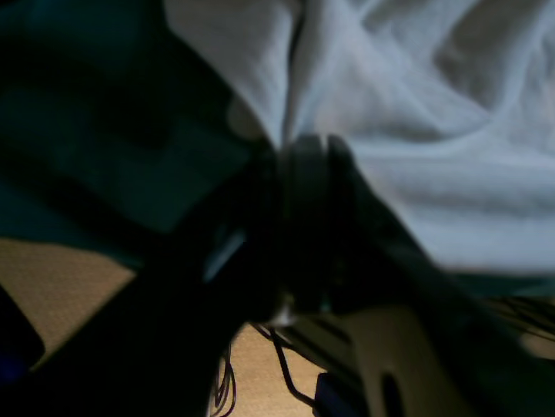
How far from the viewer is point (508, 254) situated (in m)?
0.238

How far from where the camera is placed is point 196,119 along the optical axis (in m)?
0.164

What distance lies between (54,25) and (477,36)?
20.0 cm

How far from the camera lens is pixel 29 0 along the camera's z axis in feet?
0.456

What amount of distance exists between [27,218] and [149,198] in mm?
40

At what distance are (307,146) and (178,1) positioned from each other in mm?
92

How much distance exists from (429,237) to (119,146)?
0.147m

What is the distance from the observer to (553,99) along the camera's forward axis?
0.769 ft

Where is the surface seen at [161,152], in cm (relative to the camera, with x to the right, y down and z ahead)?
(-4.4, -2.1, 16.1)

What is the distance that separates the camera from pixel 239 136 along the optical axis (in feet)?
0.550

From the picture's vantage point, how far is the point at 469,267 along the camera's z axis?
8.93 inches

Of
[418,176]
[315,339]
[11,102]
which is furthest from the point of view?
[315,339]

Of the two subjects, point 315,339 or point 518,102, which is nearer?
point 518,102

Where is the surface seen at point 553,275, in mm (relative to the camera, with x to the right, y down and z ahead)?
(177, 43, 258)

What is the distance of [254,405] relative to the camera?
101.4 cm

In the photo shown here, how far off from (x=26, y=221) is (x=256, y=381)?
964 mm

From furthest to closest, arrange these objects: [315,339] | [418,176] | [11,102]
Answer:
[315,339] → [418,176] → [11,102]

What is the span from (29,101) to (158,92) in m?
0.042

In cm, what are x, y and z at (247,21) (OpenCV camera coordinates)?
(-1.1, -6.9, 15.4)

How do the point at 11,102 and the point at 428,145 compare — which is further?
the point at 428,145

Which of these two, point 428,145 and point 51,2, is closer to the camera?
point 51,2

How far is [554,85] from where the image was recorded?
0.235m

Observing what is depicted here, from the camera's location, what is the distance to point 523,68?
0.737 ft
